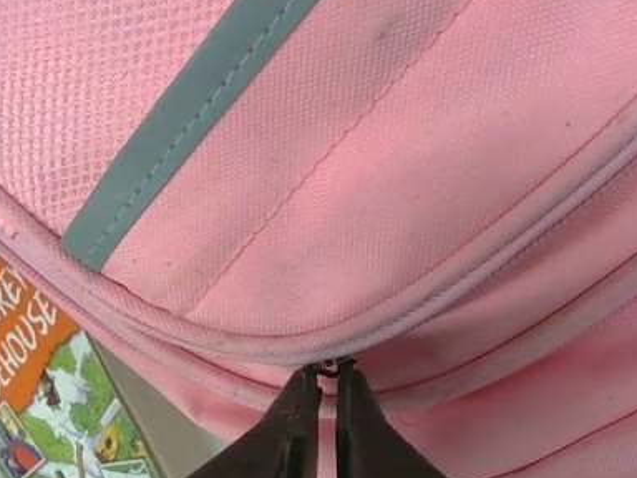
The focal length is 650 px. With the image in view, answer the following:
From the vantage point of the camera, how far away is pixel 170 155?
0.451 feet

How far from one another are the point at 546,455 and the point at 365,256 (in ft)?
0.334

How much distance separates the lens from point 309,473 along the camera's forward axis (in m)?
0.114

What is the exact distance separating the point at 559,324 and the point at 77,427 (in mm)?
244

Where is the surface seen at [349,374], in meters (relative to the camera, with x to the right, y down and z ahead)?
(0.007, 0.029, 0.139)

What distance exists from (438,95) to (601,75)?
33 mm

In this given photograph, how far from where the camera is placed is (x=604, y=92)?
13.0cm

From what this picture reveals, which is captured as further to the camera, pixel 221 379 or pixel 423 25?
pixel 221 379

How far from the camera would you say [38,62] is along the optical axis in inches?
5.45

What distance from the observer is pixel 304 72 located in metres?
0.131

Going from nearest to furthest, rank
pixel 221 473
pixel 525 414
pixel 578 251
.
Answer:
pixel 221 473
pixel 578 251
pixel 525 414

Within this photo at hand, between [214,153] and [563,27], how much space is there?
0.073m

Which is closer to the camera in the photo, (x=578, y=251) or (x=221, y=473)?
(x=221, y=473)

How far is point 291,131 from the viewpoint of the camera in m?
0.134

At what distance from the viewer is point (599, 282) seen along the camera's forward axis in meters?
0.158

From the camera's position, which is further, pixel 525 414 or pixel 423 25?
pixel 525 414

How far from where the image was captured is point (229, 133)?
0.445 feet

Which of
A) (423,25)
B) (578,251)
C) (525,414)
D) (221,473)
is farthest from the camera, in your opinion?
(525,414)

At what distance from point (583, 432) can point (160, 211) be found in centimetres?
13.7

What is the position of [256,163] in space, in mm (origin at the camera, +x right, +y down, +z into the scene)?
(-13, -15, 137)

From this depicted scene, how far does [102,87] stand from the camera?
13.7cm

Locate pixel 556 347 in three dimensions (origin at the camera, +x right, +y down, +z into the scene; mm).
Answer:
(63, 28, 166)

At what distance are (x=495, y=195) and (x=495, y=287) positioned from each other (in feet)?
0.092
